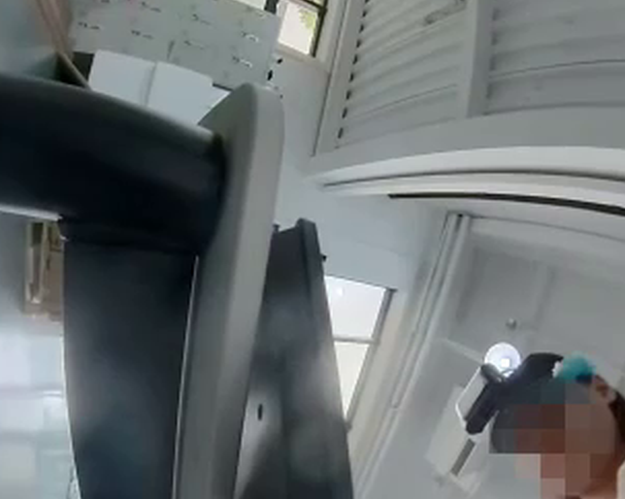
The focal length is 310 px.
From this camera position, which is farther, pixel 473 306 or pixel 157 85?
pixel 473 306

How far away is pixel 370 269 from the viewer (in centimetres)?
438.1

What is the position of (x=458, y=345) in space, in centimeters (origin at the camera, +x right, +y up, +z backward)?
(244.0, -143.9, -479.6)

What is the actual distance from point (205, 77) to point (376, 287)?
11.786 ft

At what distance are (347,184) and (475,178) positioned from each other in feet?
4.916

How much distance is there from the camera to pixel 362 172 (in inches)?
120.30

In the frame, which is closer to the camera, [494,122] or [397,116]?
[494,122]

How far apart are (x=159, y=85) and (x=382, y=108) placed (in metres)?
2.049

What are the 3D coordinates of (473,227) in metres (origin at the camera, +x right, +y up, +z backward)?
(2.348, 0.409, -4.575)

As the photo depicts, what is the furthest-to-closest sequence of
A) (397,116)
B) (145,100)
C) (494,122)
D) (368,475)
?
(368,475)
(397,116)
(145,100)
(494,122)

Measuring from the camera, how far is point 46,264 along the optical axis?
1.494 metres

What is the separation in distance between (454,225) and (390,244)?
42.33 inches

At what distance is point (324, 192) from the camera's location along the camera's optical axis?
3851 millimetres

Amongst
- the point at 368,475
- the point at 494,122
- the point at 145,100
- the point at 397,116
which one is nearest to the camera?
the point at 494,122

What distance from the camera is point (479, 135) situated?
6.218ft

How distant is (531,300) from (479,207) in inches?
62.17

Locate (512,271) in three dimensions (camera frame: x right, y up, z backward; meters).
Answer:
(3.080, -0.169, -4.574)

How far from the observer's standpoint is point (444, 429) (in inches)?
162.65

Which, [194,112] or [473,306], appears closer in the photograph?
[194,112]

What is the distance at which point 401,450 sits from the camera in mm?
5129

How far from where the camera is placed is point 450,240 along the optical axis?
4.671m

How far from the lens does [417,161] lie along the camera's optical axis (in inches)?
95.42

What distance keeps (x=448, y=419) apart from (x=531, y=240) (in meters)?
2.821
